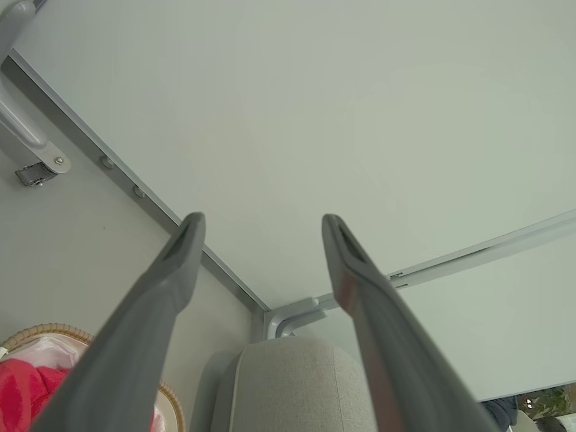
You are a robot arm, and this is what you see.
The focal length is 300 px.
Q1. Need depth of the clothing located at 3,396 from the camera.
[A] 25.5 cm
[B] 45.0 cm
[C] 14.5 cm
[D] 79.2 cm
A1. A

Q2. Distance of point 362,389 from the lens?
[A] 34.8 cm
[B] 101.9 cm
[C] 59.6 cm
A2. C

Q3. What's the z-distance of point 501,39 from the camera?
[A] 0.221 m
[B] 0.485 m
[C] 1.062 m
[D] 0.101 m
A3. B

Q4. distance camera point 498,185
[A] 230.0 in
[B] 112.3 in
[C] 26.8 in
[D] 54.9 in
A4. C

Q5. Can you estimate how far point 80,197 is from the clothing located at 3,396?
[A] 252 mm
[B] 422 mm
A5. B

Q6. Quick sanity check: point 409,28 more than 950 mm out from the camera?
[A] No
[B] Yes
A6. A

